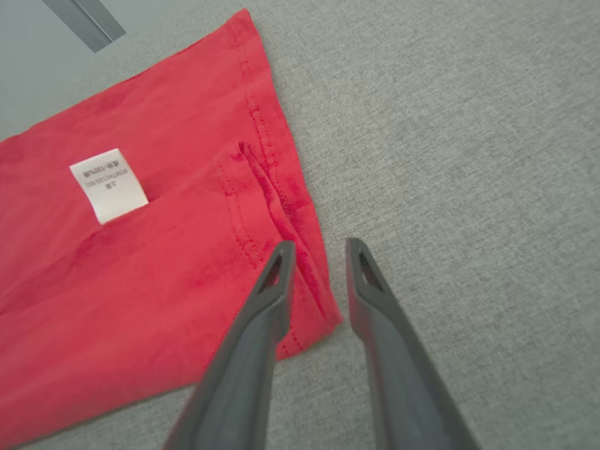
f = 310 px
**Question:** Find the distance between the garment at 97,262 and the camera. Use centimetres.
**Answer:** 15.5 centimetres

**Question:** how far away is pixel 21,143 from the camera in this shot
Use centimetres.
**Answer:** 22.6 centimetres

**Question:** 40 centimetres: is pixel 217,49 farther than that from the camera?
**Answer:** no

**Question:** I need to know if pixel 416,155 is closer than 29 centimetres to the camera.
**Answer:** yes

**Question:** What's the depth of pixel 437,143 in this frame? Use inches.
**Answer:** 5.3 inches

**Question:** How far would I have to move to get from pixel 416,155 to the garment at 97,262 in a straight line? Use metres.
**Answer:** 0.162 metres

